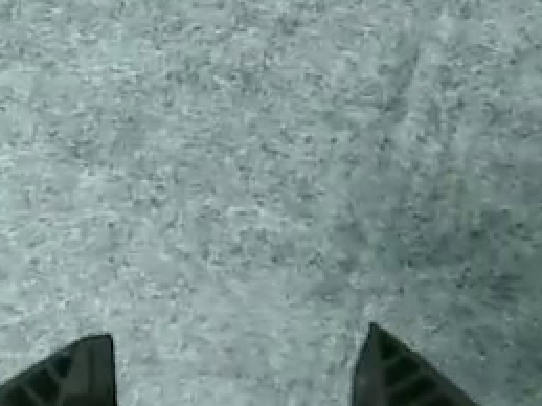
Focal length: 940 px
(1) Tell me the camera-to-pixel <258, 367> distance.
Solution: approx. 8.0 inches
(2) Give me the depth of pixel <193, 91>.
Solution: approx. 8.2 inches
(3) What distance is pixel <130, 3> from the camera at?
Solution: approx. 8.3 inches
